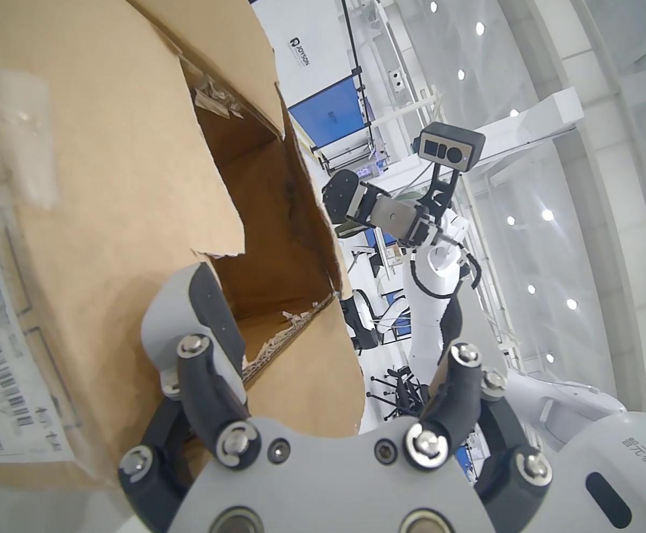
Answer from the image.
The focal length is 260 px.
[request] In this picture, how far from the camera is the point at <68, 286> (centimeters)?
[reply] 7.6 cm
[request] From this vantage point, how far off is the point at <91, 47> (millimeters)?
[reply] 105 mm
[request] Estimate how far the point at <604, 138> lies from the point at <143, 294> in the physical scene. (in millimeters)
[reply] 5357 mm
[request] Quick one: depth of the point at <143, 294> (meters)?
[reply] 0.098 m
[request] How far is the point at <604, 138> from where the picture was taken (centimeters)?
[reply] 313.6 cm
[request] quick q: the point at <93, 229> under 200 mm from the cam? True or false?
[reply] true
